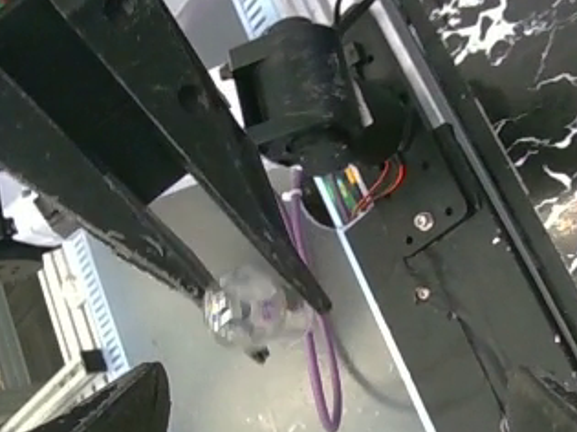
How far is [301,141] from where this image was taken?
0.452m

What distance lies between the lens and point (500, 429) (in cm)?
48.0

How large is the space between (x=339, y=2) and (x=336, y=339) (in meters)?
0.268

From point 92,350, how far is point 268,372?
0.285 metres

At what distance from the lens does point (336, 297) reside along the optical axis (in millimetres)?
594

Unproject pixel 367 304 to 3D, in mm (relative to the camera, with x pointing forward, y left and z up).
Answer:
(572, -64, -72)

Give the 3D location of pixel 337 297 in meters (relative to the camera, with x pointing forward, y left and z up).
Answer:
(0.592, -0.041, -0.068)

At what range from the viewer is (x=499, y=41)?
0.501 m

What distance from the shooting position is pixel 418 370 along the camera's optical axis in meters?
0.533

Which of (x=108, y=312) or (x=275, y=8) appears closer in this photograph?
(x=275, y=8)

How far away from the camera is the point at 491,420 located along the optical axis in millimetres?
489

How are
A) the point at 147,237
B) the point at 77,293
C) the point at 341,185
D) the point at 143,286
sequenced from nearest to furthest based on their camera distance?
the point at 147,237 < the point at 341,185 < the point at 143,286 < the point at 77,293

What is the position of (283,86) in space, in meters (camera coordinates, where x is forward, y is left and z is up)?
(0.444, 0.003, 0.077)

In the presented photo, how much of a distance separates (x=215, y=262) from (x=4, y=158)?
1.675ft

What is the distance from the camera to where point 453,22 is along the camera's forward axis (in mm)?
527

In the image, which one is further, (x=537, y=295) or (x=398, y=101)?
(x=398, y=101)

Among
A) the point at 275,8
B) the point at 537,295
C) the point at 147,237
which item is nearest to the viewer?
the point at 147,237

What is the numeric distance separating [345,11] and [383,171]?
133mm

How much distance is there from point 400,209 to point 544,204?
4.46 inches

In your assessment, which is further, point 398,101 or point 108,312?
point 108,312

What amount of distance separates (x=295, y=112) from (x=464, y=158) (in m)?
0.146

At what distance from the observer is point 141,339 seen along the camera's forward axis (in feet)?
2.580

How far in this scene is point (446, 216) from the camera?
51.6cm
